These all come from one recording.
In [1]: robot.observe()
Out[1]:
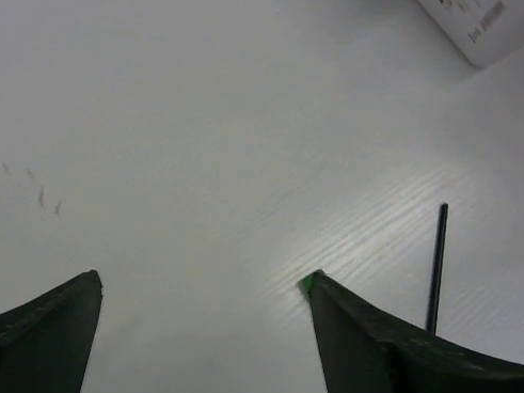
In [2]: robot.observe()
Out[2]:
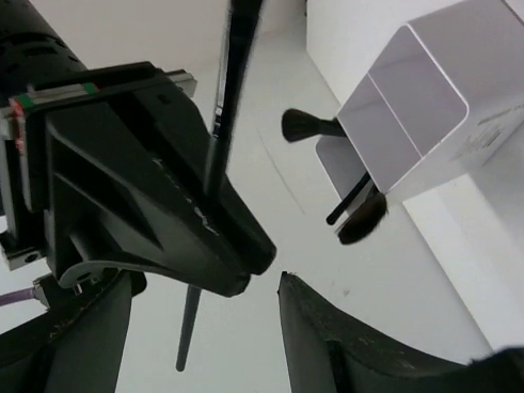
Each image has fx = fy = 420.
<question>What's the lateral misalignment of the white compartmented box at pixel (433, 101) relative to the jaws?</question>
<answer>Measured sideways from the fingers, the position of the white compartmented box at pixel (433, 101) is 7.0in to the right.</answer>
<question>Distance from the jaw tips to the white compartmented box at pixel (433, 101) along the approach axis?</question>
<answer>In the gripper's forward direction, the gap from the tips to the white compartmented box at pixel (433, 101) measures 8.3in.</answer>
